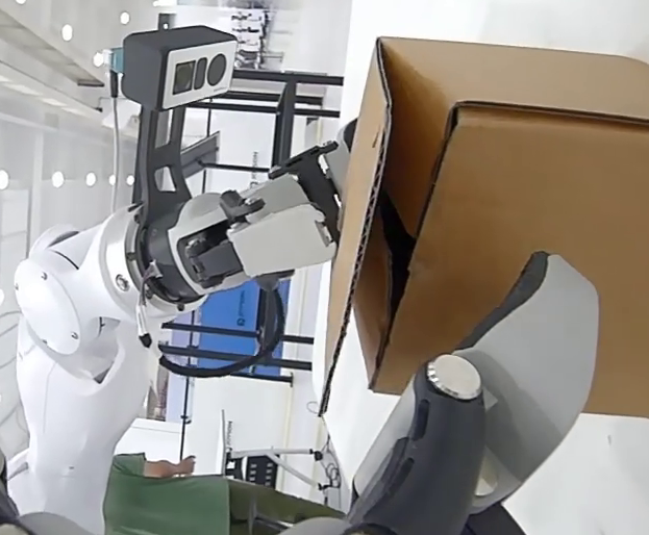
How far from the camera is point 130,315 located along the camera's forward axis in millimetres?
289

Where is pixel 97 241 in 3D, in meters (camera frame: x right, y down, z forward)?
(-0.139, -0.013, 0.279)

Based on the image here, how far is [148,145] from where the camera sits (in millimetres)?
258

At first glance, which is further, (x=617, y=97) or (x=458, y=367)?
(x=617, y=97)

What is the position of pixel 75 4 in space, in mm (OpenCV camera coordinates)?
(-2602, -2730, 4573)

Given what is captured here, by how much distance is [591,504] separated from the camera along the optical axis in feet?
0.609

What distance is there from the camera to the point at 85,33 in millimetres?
4779

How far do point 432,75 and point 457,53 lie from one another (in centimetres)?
2.9

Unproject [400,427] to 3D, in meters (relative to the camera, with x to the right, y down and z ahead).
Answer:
(0.010, 0.025, 0.084)

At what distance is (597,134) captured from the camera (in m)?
0.114

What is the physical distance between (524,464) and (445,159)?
6.1cm

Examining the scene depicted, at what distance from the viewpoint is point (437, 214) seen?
12.3 centimetres

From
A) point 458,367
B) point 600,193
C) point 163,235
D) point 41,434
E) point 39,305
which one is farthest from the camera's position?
point 41,434

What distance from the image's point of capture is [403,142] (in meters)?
0.139

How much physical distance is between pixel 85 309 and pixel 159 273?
69mm

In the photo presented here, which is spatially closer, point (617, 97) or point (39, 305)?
point (617, 97)

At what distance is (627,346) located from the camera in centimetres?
14.7

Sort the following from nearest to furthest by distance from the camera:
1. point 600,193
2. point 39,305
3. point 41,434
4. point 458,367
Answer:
point 458,367
point 600,193
point 39,305
point 41,434

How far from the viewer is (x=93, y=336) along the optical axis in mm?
313

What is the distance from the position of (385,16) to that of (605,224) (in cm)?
41.8

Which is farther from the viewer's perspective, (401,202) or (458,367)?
(401,202)

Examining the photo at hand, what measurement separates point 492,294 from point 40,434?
14.89 inches

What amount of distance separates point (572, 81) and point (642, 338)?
0.221ft
